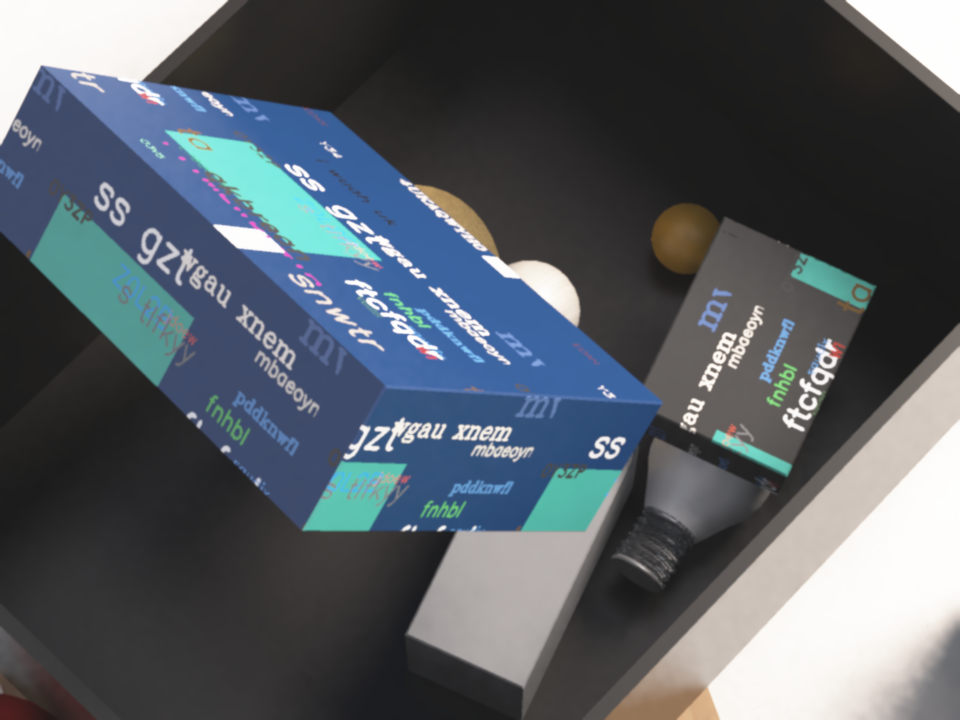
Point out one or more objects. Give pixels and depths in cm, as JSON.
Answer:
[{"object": "box", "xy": [314, 311], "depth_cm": 104.8}]

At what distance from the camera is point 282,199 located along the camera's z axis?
3.711 ft

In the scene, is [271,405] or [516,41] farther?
[516,41]

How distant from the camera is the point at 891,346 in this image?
4.450 feet

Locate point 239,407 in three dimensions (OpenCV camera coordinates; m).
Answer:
(-0.081, 0.016, 1.061)

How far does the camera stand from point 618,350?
1.356 m

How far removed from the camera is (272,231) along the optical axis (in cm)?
109.6

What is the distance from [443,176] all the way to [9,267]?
23.3 centimetres

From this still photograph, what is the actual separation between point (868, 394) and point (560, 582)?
177 mm

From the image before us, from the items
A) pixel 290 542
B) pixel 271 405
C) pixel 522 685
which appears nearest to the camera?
pixel 271 405

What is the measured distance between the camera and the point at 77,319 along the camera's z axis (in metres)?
1.324

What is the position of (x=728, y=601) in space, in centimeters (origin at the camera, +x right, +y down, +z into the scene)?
(9.2, 9.0, 117.2)

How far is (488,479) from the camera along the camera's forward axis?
3.602 feet

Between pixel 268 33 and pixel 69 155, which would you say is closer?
pixel 69 155

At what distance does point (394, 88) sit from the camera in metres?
1.397

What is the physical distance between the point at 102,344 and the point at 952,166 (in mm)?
372

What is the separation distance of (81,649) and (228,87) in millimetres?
242

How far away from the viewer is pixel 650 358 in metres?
1.354
